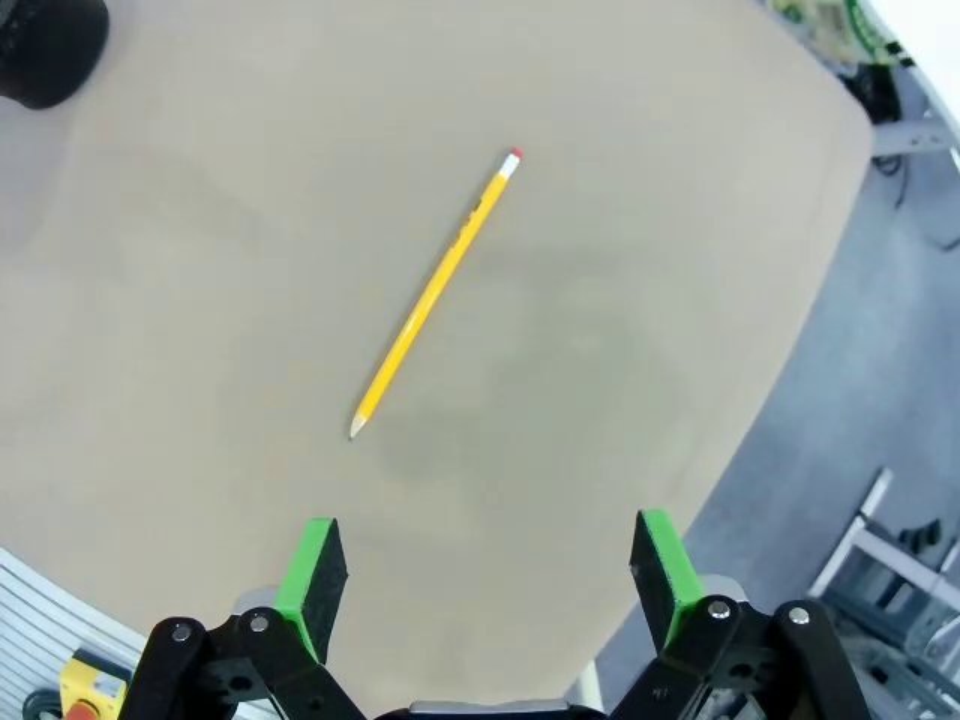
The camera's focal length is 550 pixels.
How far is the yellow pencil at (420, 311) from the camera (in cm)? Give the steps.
Actual span ≈ 18.2 cm
Endpoints: (349, 434), (516, 149)
Span in the image = √((516 − 349)² + (434 − 149)²) = 330 px
Distance = focal length × actual span / span in the image = 550 × 18.2 / 330 = 30.3 cm
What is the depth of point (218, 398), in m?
0.286
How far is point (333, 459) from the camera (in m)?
0.305
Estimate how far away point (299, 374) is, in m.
0.291
